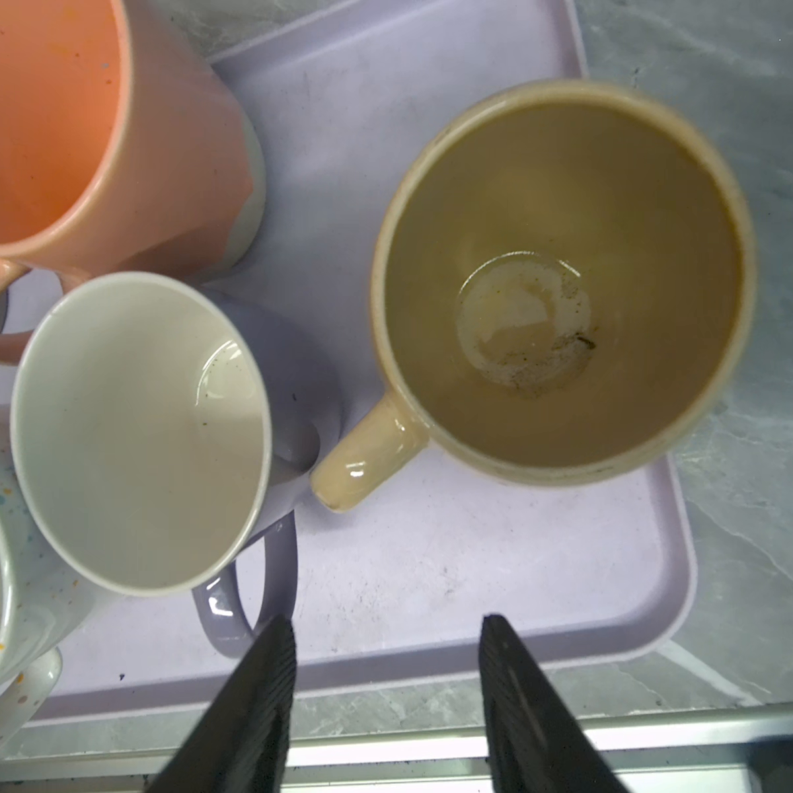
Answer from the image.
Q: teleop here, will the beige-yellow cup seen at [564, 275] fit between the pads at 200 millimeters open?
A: Yes.
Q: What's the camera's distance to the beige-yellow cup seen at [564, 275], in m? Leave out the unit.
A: 0.178
